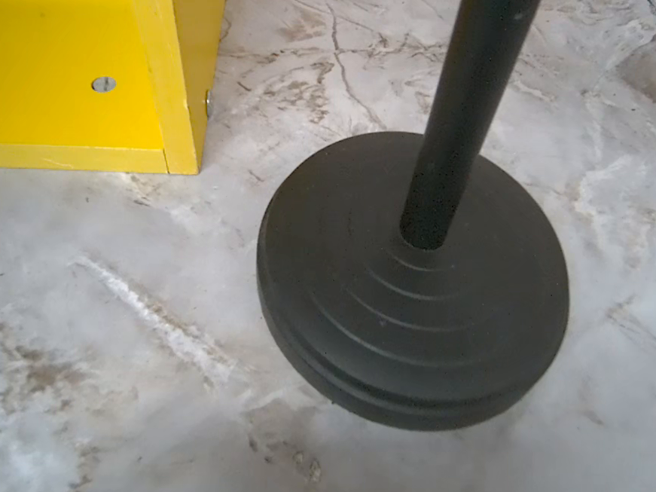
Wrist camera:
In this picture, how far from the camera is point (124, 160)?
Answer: About 0.20 meters from the camera.
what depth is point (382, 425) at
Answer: I'd say 0.16 meters.
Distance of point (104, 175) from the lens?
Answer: It's roughly 0.20 meters from the lens.
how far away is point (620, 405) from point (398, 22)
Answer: Estimated: 0.21 meters.
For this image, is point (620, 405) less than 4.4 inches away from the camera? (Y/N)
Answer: N.
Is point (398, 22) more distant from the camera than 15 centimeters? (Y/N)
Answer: Y.
